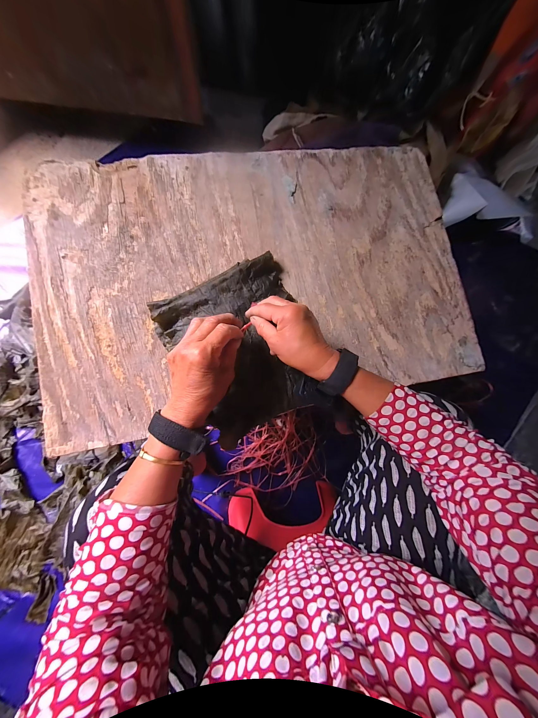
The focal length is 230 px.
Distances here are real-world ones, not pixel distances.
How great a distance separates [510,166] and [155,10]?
1073 mm

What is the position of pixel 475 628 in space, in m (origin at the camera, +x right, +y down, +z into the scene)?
(0.151, 0.198, 0.166)

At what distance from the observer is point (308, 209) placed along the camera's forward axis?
0.403 m

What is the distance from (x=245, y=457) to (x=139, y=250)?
0.613 m

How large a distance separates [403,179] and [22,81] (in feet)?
3.437

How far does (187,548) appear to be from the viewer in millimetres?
307

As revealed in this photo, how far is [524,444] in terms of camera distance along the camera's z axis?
34.39 inches

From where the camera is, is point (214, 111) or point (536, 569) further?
point (214, 111)

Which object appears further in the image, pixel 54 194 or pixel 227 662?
pixel 54 194

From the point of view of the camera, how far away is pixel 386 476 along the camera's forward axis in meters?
0.360

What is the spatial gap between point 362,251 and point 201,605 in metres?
0.575

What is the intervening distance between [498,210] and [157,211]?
45.00 inches

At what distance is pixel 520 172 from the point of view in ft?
2.468

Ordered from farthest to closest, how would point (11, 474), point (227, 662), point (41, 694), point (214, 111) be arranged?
point (214, 111) → point (11, 474) → point (227, 662) → point (41, 694)

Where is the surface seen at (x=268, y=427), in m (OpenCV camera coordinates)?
(-0.002, 0.220, 0.731)

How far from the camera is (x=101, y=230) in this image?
0.358 meters

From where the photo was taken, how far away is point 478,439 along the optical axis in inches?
9.77

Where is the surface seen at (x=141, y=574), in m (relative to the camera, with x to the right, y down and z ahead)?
(-0.124, 0.208, 0.220)

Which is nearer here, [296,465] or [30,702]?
[30,702]

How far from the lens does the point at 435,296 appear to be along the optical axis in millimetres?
411

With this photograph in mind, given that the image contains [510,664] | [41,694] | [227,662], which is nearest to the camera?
[510,664]

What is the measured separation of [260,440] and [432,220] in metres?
0.684

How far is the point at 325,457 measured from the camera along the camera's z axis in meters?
0.745
